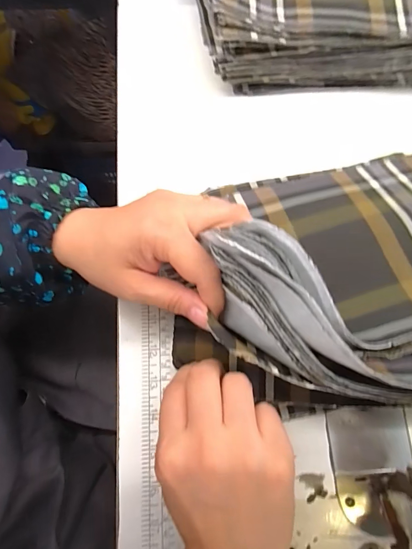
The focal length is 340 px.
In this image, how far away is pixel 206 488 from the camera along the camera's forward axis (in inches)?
6.73

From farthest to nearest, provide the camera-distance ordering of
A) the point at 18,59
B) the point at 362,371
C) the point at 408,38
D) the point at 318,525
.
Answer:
the point at 18,59, the point at 408,38, the point at 318,525, the point at 362,371

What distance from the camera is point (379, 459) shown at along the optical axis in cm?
26.3

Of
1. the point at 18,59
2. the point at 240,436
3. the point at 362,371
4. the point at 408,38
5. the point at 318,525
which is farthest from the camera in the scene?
the point at 18,59

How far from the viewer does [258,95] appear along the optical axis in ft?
1.201

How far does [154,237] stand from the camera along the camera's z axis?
0.685ft

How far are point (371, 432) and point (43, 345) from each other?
1.183 ft

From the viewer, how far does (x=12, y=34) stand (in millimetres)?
697

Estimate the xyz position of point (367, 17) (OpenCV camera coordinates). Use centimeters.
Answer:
(14.8, -23.6, 33.0)

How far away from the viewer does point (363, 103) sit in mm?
385

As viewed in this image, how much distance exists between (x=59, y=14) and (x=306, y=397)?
828 millimetres

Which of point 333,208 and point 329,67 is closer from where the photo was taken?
point 333,208

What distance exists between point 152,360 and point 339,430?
0.527ft

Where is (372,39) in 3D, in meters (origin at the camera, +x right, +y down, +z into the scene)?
(0.154, -0.217, 0.332)

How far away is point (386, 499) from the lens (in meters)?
0.244

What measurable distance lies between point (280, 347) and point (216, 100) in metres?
0.281

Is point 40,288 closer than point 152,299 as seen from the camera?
No

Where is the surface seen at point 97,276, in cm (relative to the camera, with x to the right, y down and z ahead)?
(-7.5, 0.2, 23.0)

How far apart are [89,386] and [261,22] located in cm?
42.6

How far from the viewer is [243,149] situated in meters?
0.404

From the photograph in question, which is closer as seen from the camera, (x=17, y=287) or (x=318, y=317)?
(x=318, y=317)

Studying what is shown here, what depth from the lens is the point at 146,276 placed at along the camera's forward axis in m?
0.226

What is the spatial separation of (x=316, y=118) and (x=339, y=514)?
0.381m
